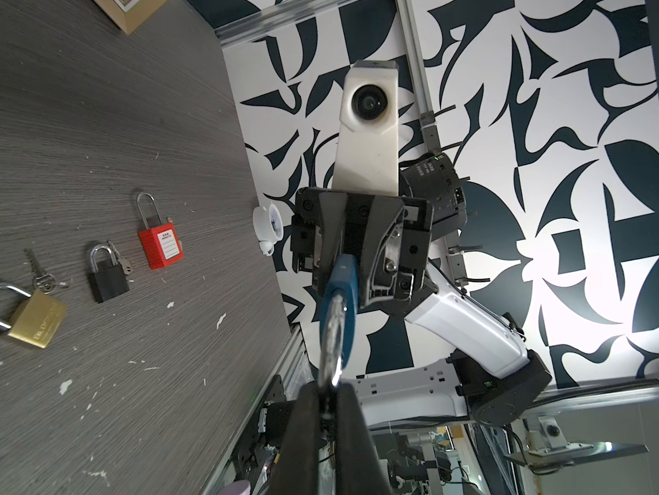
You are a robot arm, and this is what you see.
Depth estimate for the spot at pixel <631, 205>, please.
(A) 32.3 cm (B) 67.4 cm

B

Estimate how far the spot at pixel <297, 201> lies from the spot at pixel <16, 423> in the physical scene.
(A) 13.3 cm (B) 24.8 cm (C) 7.1 cm

B

Which of the spot at pixel <587, 334> and the spot at pixel <176, 309> is the camera farther from?
(A) the spot at pixel <587, 334> (B) the spot at pixel <176, 309>

A

Could you estimate how far the spot at pixel <16, 423> is from the camera?
(A) 20.9 cm (B) 13.8 cm

A

From this vantage point, how far off is the spot at pixel <203, 462>?
(A) 38.0 cm (B) 21.5 cm

A

Is it the spot at pixel <198, 220> or the spot at pixel <297, 201> that's closer to the camera?
(A) the spot at pixel <198, 220> (B) the spot at pixel <297, 201>

B

Give an estimate of the distance between the spot at pixel <587, 334> and the spot at pixel <198, 220>.
(A) 90.8 cm (B) 60.7 cm (C) 40.5 cm

A

